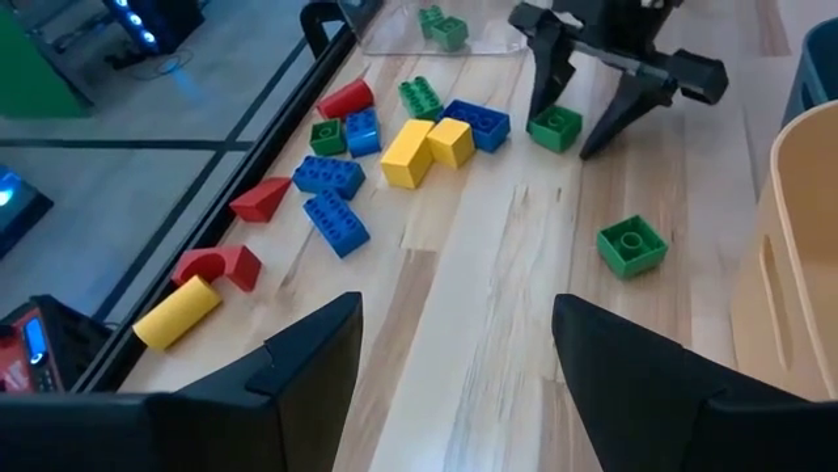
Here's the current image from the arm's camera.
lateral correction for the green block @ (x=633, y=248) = 0.128 metres to the right.
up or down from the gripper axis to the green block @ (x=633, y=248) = Down.
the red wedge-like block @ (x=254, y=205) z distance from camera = 0.397 metres.
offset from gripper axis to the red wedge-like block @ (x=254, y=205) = 0.169 metres to the left / 0.050 metres down.
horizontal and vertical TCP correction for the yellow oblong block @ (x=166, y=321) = 0.214 metres to the left / 0.120 metres down.
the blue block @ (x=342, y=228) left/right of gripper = Left.
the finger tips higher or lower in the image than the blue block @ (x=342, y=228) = Lower.
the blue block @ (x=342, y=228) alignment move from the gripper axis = 0.078 metres to the left / 0.057 metres down.
